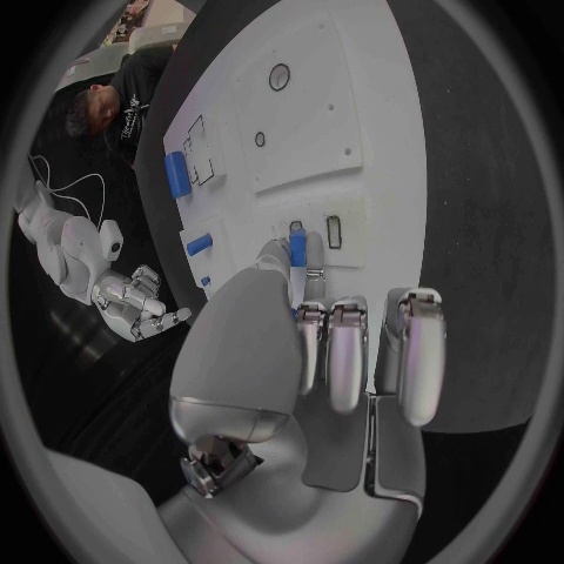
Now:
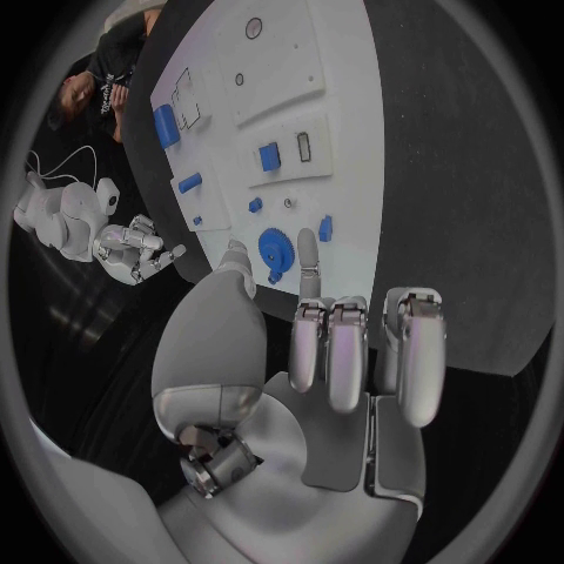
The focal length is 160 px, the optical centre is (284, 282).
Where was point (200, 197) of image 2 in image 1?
[210, 259]
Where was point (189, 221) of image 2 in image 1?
[197, 279]
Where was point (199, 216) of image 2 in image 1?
[207, 277]
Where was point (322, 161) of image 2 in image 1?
[354, 251]
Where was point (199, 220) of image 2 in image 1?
[207, 281]
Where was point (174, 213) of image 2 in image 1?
[182, 263]
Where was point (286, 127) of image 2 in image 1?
[313, 206]
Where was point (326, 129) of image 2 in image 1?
[361, 215]
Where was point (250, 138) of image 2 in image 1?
[270, 211]
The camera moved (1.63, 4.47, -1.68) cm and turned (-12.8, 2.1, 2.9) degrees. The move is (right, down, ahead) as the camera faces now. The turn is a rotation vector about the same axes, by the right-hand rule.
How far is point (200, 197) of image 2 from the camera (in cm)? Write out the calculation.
In image 1: (210, 259)
Lens distortion: too large to triangulate
Estimated depth: about 24.5 cm
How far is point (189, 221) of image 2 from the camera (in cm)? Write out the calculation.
In image 1: (197, 279)
Lens distortion: too large to triangulate
Estimated depth: about 29.9 cm
